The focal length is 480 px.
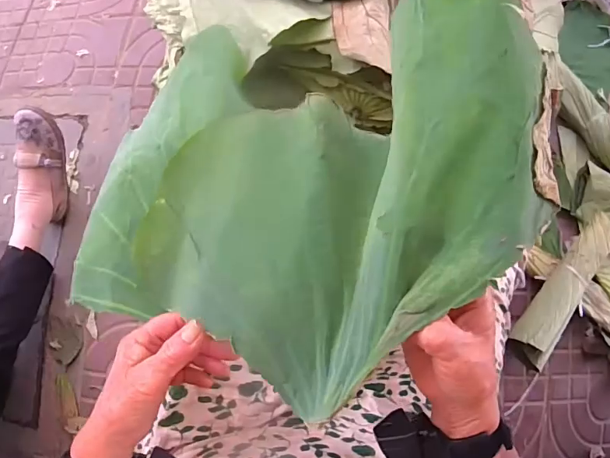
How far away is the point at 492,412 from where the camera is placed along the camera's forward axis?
31.3cm

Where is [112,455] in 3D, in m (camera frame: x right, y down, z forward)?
(-0.144, 0.172, 0.315)

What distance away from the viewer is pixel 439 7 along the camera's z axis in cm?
28.8

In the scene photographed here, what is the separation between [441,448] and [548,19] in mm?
785

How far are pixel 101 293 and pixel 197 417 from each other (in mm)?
148

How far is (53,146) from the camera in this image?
2.491 ft

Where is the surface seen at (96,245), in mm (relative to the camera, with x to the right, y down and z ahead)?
(-195, 14, 421)

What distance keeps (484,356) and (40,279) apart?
730 millimetres

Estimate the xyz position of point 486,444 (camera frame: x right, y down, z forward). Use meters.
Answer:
(0.138, 0.157, 0.313)

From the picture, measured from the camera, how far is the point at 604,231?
0.85 metres

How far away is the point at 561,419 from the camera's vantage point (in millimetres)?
829

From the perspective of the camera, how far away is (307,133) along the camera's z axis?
422 millimetres

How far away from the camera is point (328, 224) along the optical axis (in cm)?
38.3

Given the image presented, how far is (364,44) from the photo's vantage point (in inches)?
19.58

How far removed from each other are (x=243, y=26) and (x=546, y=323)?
28.10 inches

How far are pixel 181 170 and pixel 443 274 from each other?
266 millimetres

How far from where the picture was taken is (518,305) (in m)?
0.83
